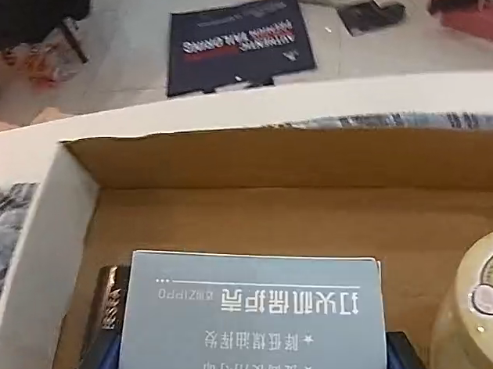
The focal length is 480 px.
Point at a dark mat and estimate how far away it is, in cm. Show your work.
Pixel: (239, 42)
Edge pixels: (166, 61), (307, 29)
Size in the image = sqrt((307 - 166)^2 + (61 - 29)^2) = 145 px
True size: about 44.3 cm
Depth = focal length * true size / size in the image = 480 * 44.3 / 145 = 146.6 cm
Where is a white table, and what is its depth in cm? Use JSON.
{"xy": [329, 93], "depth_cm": 25.6}
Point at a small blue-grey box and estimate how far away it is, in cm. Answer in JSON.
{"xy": [254, 347], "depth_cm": 10.6}
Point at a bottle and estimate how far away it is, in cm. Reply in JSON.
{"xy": [106, 312], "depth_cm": 17.1}
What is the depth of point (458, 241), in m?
0.186
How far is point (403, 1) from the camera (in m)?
1.379
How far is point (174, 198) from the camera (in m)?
0.220
